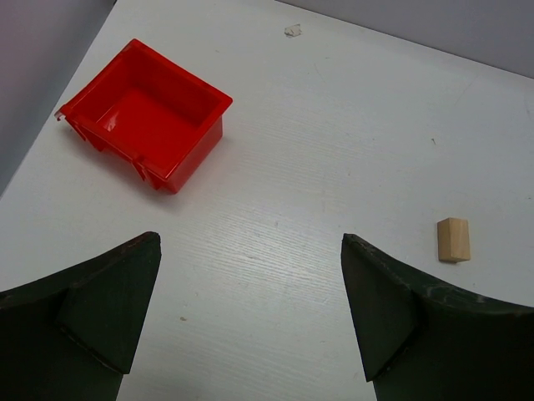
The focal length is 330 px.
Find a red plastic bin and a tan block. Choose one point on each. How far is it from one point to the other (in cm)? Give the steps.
Red plastic bin: at (147, 110), depth ~ 43.3 cm
Tan block: at (453, 230), depth ~ 39.6 cm
Difference in the image plane ~ 41.6 cm
Depth difference = 43.3 - 39.6 = 3.7 cm
Distance = sqrt(difference in the image plane**2 + depth difference**2) = sqrt(41.6**2 + 3.7**2) = 41.8 cm
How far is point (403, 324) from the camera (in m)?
0.083
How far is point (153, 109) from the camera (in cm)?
43.5
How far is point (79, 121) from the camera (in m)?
0.344
